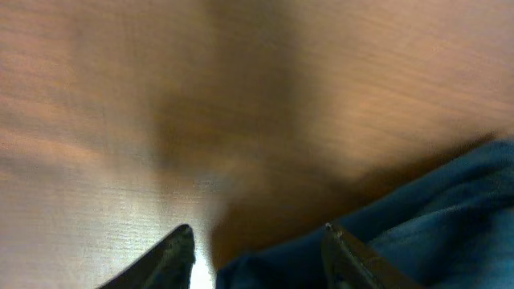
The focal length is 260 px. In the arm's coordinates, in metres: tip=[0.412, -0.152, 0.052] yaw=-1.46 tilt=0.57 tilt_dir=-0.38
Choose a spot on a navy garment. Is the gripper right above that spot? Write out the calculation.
Navy garment: at (438, 227)
Where the gripper would land: (227, 207)
Error right in the image: about 0.118 m
Error up in the image: about -0.010 m
Image right, in the arm's axes = (cos(yaw), sin(yaw)) = (cos(-1.46), sin(-1.46)) = (0.111, -0.994)
Image up, in the arm's axes = (-sin(yaw), cos(yaw)) = (0.994, 0.111)
Move = error right * image right + error up * image up = 0.118 * (0.111, -0.994) + (-0.010) * (0.994, 0.111) = (0.003, -0.118) m
Target = tip + move = (0.412, -0.152) + (0.003, -0.118) = (0.415, -0.270) m
Distance to move = sqrt(0.003^2 + (-0.118)^2) = 0.118 m
Lined up (within 0.02 m)? 0.118 >= 0.02, so no
